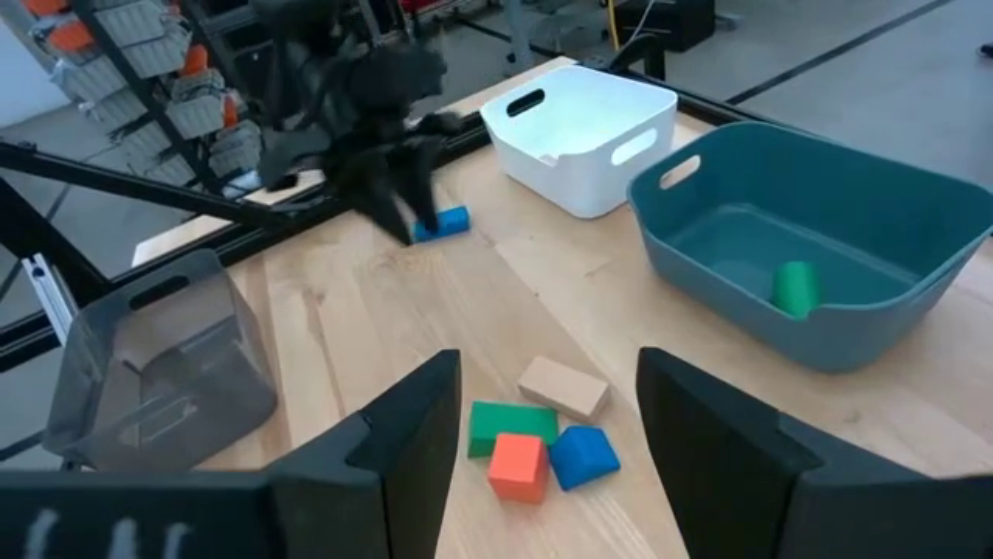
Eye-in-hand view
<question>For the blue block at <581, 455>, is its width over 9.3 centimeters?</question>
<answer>No</answer>
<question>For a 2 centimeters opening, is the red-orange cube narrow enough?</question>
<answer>No</answer>
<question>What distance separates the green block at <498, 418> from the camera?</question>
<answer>About 34.3 centimeters</answer>
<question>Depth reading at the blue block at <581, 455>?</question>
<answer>About 30.7 centimeters</answer>
